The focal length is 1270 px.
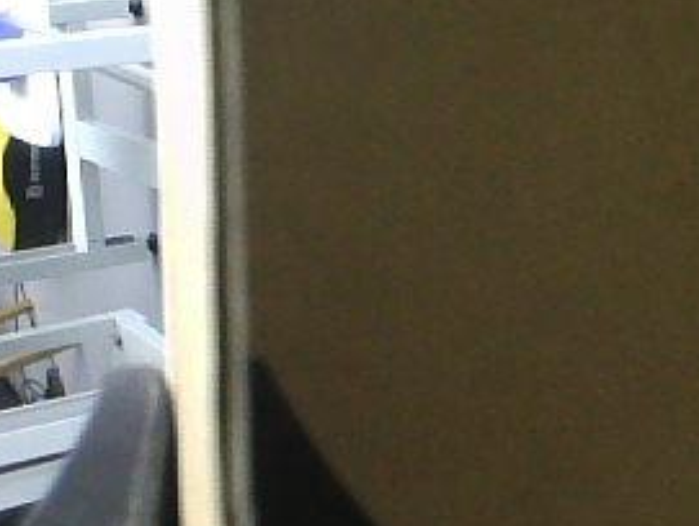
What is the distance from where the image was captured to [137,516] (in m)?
0.090

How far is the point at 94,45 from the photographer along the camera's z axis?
70.21 inches

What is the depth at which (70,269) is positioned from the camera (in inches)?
118.98

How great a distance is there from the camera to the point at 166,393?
11.0 centimetres

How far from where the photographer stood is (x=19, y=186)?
3.201 meters

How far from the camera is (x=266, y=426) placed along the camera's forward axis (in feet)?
0.337
